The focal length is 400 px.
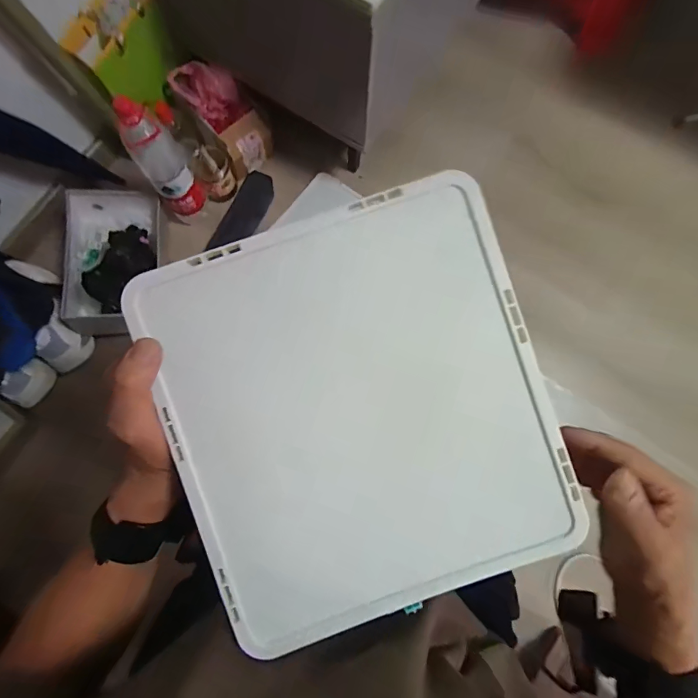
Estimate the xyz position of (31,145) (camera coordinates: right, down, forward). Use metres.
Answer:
(-0.637, -0.409, 0.797)

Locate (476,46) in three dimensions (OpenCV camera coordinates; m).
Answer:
(0.288, -0.684, 0.897)

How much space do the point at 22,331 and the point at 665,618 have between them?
0.880 m

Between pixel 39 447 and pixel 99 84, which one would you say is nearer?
pixel 99 84

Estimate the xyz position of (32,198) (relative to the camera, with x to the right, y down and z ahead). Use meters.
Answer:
(-0.666, -0.318, 0.836)

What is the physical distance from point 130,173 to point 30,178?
0.187 meters

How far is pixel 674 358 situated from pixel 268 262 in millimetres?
1659

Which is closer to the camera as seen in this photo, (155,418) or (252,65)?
(155,418)

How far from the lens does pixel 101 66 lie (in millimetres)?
722

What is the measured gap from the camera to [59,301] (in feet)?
2.420

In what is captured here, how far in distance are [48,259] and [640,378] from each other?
1886mm

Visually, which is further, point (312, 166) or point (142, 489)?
point (312, 166)

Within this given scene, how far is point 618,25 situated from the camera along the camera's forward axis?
101.2cm

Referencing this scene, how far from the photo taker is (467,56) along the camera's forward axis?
2.963 feet

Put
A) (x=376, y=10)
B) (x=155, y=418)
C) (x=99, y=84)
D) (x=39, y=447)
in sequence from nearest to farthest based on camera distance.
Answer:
(x=155, y=418) → (x=376, y=10) → (x=99, y=84) → (x=39, y=447)

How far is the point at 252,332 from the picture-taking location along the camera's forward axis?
279 mm

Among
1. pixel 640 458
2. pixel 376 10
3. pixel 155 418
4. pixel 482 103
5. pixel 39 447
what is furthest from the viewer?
pixel 482 103

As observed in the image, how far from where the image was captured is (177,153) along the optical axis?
742 mm

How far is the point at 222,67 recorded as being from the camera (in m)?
0.797

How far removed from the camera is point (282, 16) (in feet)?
2.383

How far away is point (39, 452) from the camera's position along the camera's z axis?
2.701 feet

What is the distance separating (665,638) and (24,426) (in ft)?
3.261

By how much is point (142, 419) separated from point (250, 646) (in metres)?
0.160
